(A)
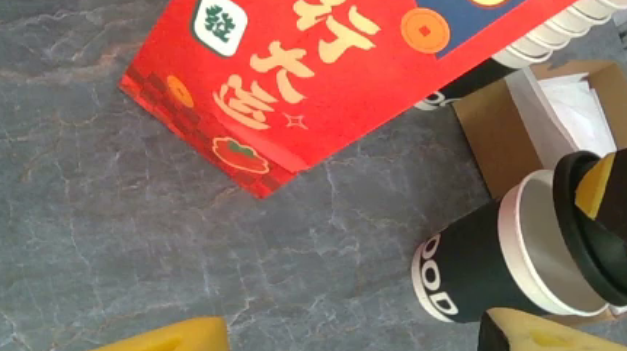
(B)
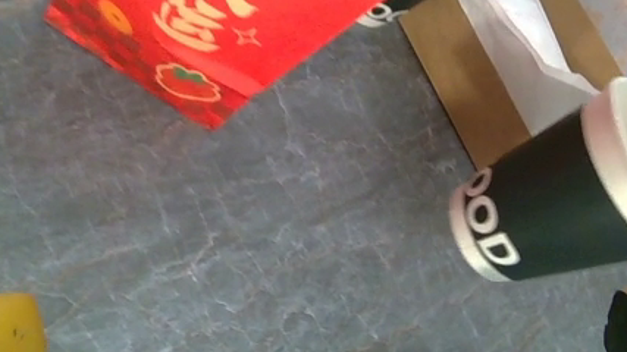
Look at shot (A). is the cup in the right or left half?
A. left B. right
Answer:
B. right
